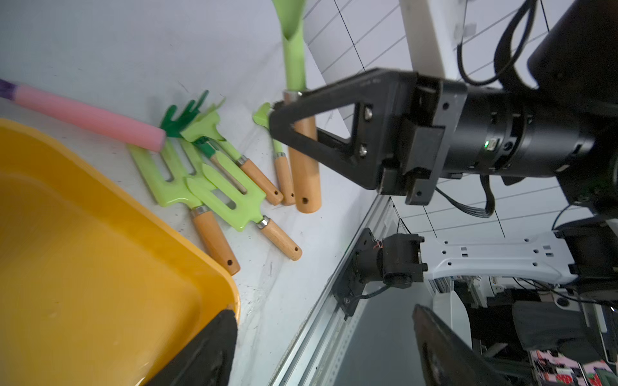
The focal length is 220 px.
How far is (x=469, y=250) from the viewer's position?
361mm

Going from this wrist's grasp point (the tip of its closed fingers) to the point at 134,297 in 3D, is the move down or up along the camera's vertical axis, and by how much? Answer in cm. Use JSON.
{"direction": "down", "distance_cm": 4.4}

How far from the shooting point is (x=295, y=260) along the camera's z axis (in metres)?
0.35

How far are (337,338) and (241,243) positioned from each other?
25.8 centimetres

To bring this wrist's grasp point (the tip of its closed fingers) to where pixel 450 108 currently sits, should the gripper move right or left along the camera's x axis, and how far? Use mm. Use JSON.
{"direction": "right", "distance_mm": 65}

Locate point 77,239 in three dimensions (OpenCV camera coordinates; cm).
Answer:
(-21.0, 3.8, 18.9)

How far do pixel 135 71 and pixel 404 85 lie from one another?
0.31 meters

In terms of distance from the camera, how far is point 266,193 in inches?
13.40

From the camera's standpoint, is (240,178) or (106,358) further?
(240,178)

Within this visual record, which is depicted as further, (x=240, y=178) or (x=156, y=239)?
(x=240, y=178)

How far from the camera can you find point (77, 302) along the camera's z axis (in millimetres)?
182

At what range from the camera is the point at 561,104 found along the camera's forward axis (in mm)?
124

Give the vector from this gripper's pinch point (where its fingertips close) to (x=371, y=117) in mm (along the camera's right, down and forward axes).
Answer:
(32, -91, 29)

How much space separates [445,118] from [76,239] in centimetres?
29.6

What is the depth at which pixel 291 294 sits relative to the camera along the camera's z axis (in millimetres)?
355

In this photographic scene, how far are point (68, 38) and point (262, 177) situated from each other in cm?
24.0

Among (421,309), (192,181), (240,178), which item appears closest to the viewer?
(421,309)

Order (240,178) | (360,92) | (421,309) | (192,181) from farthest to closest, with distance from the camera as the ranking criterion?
(240,178) → (192,181) → (360,92) → (421,309)

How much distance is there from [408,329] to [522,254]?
399 mm

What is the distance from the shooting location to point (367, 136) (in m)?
0.13

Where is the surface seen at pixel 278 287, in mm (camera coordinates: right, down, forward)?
(-59, 139, 340)

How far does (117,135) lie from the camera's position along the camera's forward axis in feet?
0.71

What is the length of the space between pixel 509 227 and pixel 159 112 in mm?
831

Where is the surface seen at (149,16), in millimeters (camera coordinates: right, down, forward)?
(-223, -220, 287)

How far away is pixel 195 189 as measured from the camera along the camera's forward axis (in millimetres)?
262

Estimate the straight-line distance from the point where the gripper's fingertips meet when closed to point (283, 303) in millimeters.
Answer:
274
